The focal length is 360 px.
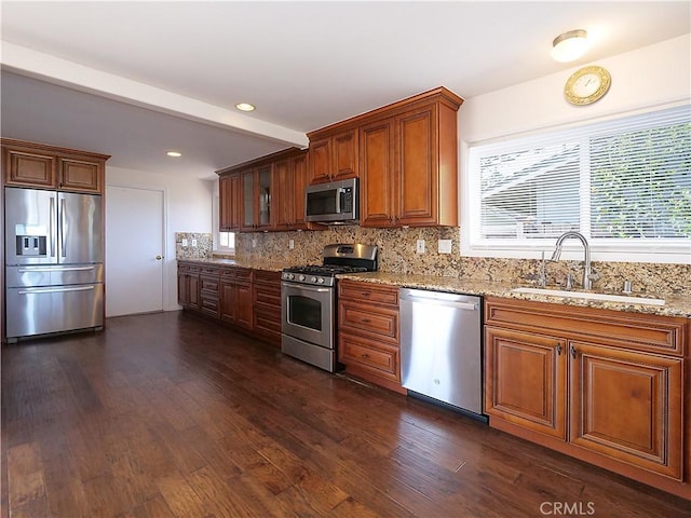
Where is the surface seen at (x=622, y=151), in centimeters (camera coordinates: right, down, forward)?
(180, -70, 232)

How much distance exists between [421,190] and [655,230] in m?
1.52

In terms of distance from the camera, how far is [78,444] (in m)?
2.06

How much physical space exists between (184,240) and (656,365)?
20.6 feet

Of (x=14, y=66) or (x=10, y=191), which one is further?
(x=10, y=191)

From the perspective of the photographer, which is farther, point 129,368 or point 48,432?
point 129,368

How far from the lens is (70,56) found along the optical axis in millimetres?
2277

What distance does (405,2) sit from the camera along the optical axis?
1.74m

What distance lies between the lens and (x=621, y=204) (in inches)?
91.4

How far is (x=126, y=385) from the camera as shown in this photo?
2.89m

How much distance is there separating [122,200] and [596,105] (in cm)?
603

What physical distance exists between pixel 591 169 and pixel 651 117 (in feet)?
1.36

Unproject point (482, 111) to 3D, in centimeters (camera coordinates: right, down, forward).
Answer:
(110, -119, 288)

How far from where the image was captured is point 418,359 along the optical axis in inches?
103

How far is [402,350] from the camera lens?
271 centimetres

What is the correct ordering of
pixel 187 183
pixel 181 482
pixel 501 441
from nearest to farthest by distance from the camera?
pixel 181 482 → pixel 501 441 → pixel 187 183

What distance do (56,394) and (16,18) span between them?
2499mm

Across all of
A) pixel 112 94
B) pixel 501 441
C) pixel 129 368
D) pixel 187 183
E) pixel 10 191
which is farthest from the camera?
pixel 187 183

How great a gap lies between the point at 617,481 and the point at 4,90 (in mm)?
4677

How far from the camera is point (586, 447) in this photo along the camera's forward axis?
6.14ft

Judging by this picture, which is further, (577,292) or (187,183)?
(187,183)

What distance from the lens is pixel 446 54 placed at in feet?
7.29

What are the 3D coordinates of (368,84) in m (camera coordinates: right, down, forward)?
(0.17, -1.30, 2.65)
